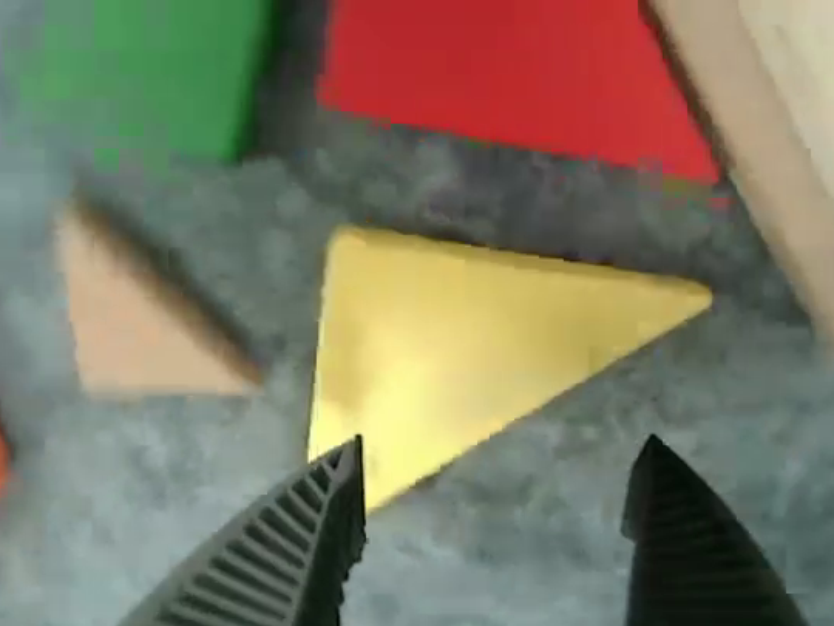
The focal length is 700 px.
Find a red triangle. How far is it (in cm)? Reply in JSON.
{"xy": [519, 78], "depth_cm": 11.3}
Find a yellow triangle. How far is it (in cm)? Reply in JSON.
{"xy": [471, 348], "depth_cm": 13.4}
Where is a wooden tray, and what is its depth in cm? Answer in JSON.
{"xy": [780, 200], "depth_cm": 11.9}
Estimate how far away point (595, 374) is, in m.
0.142
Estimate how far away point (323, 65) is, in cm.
12.1
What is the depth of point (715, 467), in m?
0.150
